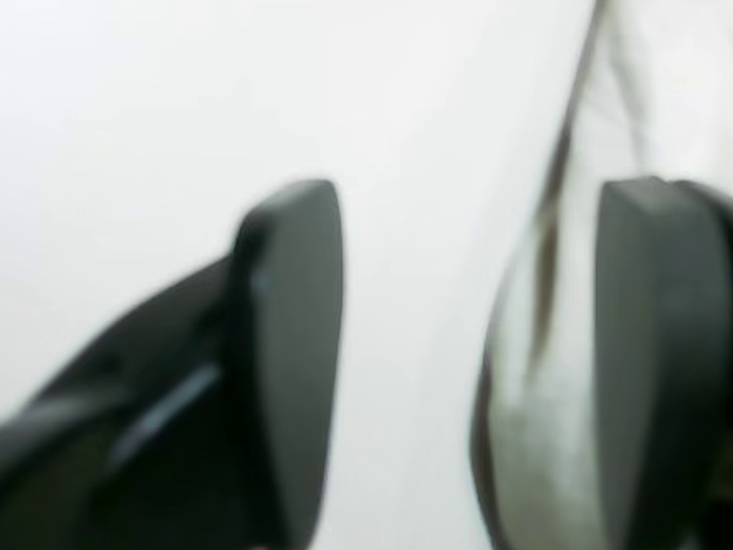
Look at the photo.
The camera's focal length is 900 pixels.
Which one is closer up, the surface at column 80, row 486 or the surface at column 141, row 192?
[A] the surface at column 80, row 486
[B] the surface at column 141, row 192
[A]
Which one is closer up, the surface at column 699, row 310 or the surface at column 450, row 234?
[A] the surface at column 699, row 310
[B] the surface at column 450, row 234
[A]
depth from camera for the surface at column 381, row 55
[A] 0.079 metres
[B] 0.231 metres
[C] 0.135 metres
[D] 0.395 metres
[B]
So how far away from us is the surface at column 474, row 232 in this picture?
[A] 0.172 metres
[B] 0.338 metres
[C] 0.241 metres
[C]
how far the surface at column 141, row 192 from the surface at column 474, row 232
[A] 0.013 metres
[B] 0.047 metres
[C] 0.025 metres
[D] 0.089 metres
[D]
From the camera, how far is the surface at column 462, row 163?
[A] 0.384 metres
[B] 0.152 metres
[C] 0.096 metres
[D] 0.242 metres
[D]
